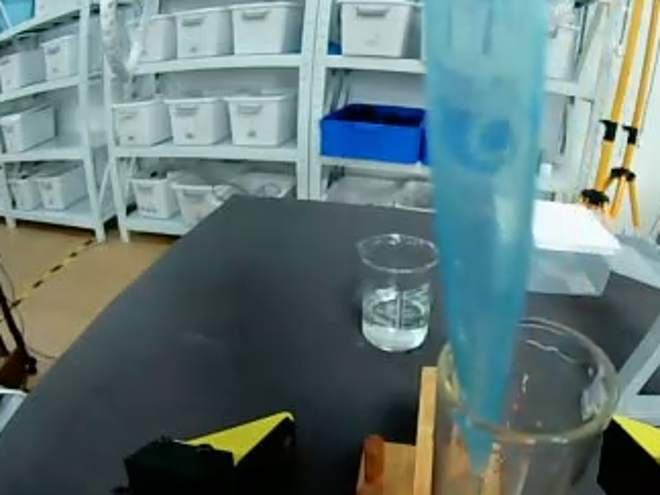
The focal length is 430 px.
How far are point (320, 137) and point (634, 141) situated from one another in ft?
4.48

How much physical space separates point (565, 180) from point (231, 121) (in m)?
1.52

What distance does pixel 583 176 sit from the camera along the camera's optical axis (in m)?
1.54

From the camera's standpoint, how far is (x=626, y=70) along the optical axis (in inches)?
47.26

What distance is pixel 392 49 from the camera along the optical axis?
5.096 ft

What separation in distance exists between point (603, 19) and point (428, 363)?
6.256 feet

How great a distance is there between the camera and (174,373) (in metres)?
0.34

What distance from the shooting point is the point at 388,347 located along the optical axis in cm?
35.5

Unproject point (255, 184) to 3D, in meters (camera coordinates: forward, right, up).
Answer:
(2.121, -0.380, 0.311)

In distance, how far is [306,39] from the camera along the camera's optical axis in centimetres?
163.9

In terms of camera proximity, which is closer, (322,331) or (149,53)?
(322,331)

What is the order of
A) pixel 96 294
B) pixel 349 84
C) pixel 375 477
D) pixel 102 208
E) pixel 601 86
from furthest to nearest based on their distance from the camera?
pixel 102 208 → pixel 349 84 → pixel 96 294 → pixel 601 86 → pixel 375 477

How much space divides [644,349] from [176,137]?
2.14 m

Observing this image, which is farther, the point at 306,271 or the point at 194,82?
the point at 194,82

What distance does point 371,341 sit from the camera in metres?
0.36

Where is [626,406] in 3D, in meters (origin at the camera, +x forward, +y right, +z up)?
(0.247, 0.213, -0.120)

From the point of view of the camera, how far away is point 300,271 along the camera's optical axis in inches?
18.94
